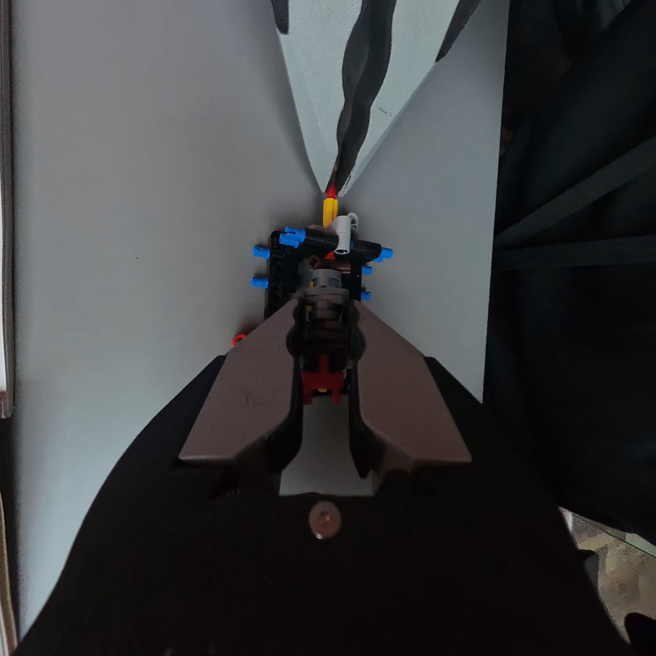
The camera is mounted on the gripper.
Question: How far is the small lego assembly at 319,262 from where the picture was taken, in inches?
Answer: 5.3 inches

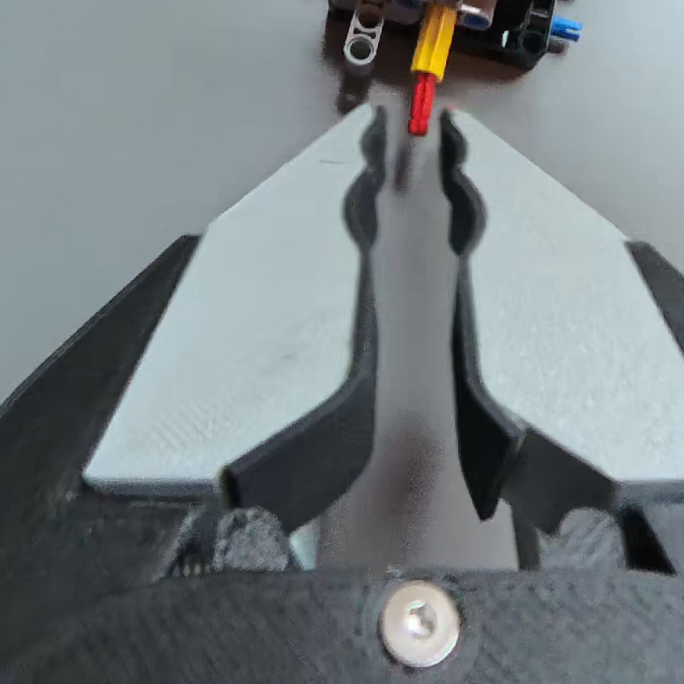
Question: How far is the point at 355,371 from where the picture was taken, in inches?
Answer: 3.1 inches

